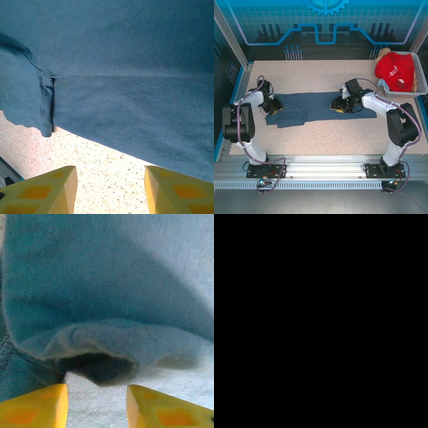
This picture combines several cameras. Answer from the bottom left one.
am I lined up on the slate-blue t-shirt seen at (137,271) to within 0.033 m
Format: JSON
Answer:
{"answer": false}
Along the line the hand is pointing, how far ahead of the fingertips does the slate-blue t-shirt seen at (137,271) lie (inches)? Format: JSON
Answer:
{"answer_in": 1.1}
